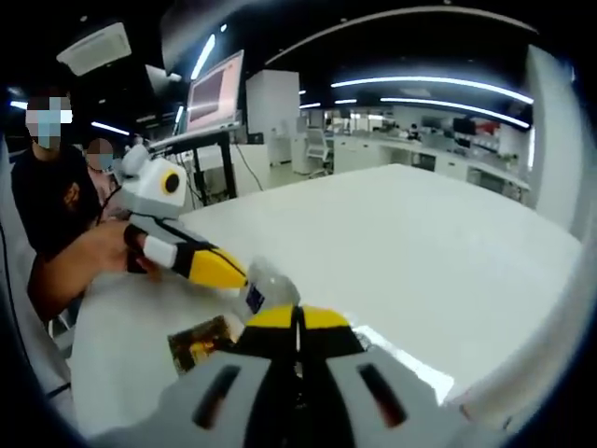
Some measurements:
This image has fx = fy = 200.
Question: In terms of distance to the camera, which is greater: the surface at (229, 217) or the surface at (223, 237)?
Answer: the surface at (229, 217)

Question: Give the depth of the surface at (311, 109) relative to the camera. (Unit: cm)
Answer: 506.9 cm

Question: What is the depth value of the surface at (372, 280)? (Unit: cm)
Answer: 20.1 cm

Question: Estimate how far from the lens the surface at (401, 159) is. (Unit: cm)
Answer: 257.9 cm

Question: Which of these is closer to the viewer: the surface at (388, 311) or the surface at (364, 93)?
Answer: the surface at (388, 311)

